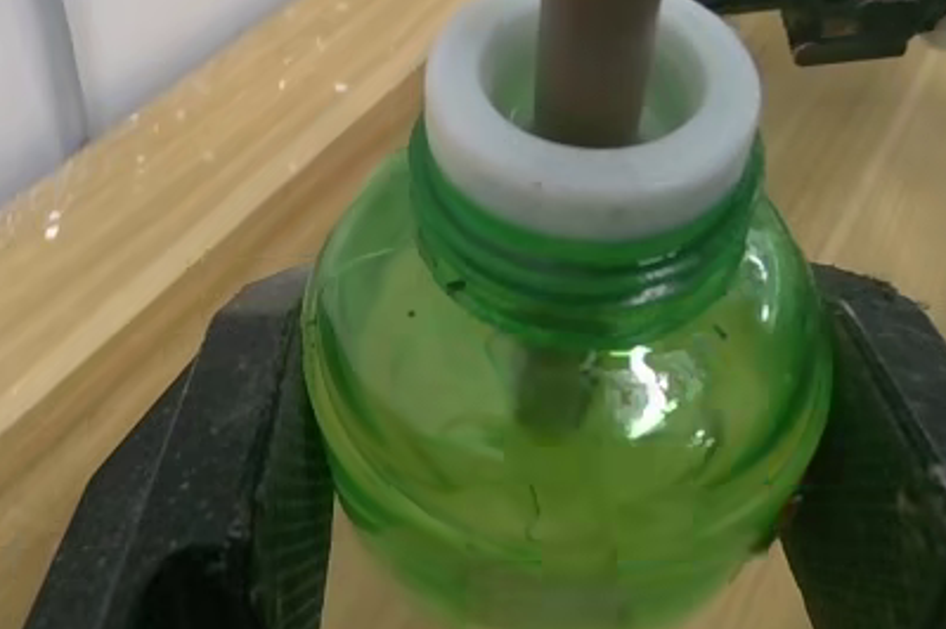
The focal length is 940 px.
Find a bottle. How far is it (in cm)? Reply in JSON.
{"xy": [568, 372], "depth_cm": 6.5}
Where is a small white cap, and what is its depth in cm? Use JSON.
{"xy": [651, 185], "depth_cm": 5.7}
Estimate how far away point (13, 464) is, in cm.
22.1
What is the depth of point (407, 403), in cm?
6.8
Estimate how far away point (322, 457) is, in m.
0.077
